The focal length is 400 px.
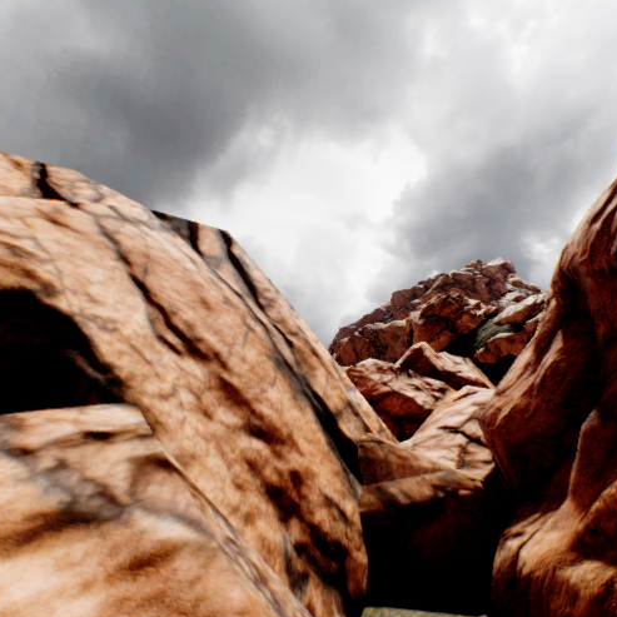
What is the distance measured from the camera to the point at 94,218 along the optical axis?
9222mm

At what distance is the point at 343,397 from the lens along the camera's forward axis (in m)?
13.5

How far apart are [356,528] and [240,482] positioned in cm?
396

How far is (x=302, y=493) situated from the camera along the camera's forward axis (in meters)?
8.99

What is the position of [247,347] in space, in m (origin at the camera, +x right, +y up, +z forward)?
(-1.59, -1.04, 10.65)

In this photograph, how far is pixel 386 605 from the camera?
879 centimetres

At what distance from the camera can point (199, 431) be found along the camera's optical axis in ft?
24.2

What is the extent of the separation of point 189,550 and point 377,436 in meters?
10.8

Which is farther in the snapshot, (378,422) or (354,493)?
(378,422)

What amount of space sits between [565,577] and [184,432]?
6.10 m

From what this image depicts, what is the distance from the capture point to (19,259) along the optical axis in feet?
20.4

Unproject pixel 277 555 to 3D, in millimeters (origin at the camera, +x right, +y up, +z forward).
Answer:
(-549, -4486, 7294)

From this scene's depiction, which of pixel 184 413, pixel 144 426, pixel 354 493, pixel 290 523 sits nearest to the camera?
pixel 144 426

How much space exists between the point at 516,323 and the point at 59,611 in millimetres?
55933

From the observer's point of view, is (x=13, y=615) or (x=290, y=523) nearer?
(x=13, y=615)

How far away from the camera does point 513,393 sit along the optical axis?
36.2 ft

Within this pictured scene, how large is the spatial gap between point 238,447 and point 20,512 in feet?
16.0

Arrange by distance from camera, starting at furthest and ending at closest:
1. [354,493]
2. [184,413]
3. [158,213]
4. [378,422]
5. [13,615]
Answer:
[378,422] → [158,213] → [354,493] → [184,413] → [13,615]

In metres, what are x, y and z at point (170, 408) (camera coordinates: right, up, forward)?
(-2.35, -1.73, 7.03)

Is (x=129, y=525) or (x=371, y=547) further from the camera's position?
(x=371, y=547)

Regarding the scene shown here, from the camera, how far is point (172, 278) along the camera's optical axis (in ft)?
32.2

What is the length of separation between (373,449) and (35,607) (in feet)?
33.9

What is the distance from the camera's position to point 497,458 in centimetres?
1149
